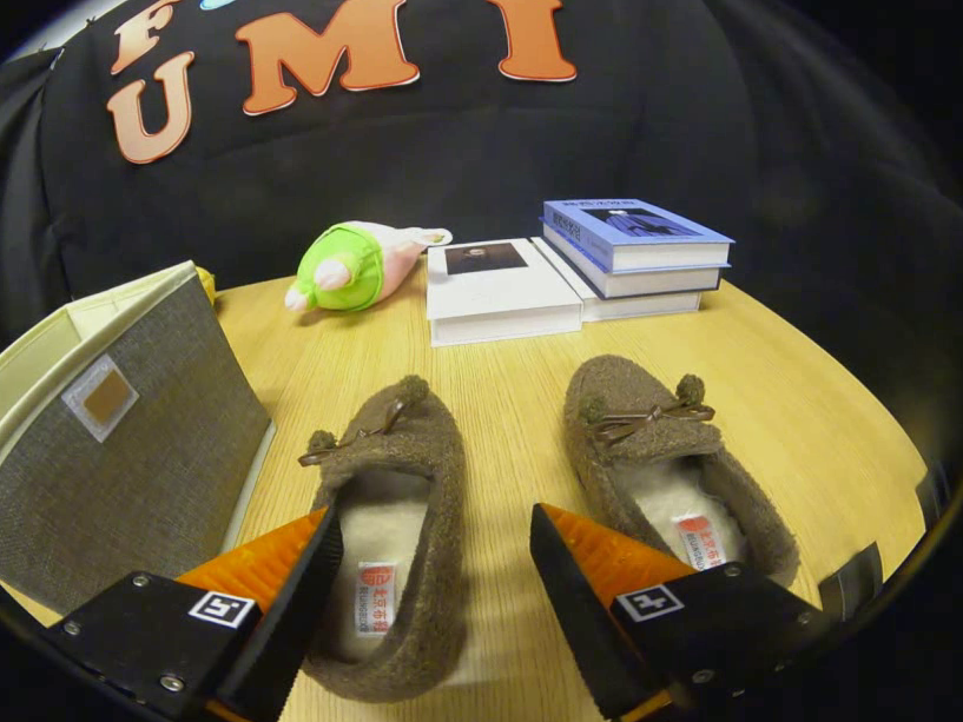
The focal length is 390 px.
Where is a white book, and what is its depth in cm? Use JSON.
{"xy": [500, 293], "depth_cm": 41.2}
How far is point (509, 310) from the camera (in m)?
0.38
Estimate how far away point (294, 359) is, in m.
0.42
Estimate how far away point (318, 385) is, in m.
0.36
